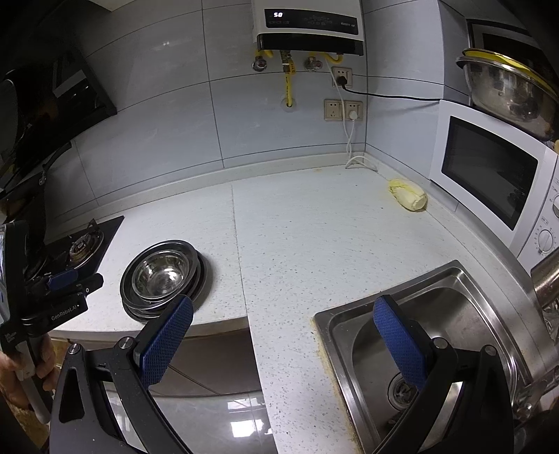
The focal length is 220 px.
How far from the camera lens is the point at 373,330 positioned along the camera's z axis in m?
0.311

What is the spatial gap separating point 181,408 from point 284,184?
1.181 meters

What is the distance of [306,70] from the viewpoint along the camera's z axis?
0.574 meters

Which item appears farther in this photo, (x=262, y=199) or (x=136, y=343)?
(x=262, y=199)

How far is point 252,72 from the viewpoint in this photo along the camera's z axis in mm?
550

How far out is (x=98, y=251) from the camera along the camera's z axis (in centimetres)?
49.9

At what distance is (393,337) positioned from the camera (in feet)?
0.270

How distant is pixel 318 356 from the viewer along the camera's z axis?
27.9 cm

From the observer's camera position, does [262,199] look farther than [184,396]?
No

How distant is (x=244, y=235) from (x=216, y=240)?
7.1 centimetres

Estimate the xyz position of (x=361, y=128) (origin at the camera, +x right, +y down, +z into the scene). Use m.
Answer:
(0.328, -0.438, 0.756)

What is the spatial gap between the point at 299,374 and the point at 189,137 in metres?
0.743

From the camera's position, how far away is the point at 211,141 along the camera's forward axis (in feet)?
2.207

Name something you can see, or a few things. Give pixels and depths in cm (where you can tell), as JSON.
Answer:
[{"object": "yellow cabbage", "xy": [409, 194], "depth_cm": 52.8}, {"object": "big steel bowl", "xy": [507, 94]}, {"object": "microwave", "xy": [489, 182]}, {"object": "steel sink", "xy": [437, 331], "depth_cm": 32.1}]

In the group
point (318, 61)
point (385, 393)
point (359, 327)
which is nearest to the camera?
point (385, 393)

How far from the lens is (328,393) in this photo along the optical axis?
23.0cm

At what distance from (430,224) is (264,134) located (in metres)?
0.615

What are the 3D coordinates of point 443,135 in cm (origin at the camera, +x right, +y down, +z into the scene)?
(41.5, -25.8, 38.7)
